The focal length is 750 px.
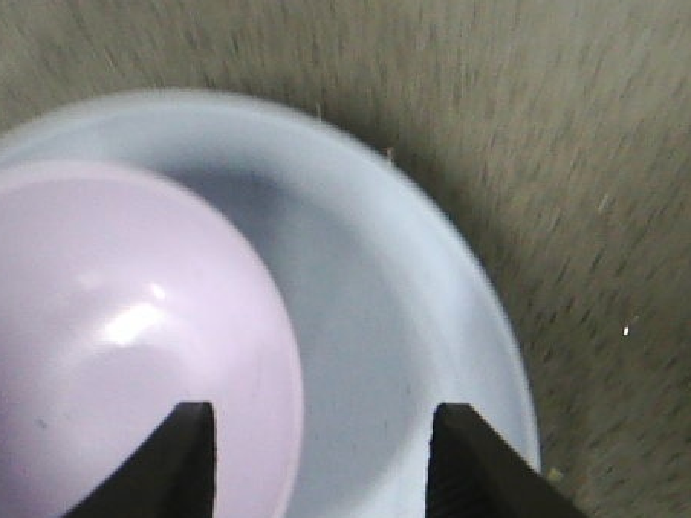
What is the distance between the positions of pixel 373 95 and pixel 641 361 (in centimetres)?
12.4

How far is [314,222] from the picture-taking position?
0.791 ft

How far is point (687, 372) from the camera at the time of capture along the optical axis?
0.762 ft

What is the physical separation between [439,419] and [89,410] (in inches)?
6.19

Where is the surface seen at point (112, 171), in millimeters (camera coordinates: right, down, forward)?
(-63, -24, 205)

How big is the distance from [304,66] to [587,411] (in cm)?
15.1

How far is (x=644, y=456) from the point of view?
0.228m

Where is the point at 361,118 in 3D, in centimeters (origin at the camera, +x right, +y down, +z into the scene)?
(0.6, -4.9, 26.5)

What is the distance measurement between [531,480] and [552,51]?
203mm

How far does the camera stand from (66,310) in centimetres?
23.9

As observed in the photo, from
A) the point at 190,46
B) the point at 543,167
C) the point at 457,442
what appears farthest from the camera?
the point at 190,46

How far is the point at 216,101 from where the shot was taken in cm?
24.1

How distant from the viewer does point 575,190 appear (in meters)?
0.251

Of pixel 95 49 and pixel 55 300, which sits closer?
pixel 55 300

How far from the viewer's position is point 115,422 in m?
0.235

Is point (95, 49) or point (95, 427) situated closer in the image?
point (95, 427)

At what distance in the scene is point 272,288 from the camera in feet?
0.640

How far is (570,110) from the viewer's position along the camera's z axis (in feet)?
0.846

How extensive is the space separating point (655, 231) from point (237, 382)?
0.456 feet

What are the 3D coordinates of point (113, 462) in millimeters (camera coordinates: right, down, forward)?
(-71, 63, 232)

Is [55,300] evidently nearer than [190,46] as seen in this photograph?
Yes

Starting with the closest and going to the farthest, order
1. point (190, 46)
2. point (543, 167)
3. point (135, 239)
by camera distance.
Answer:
point (135, 239), point (543, 167), point (190, 46)

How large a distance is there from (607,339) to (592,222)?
0.126ft
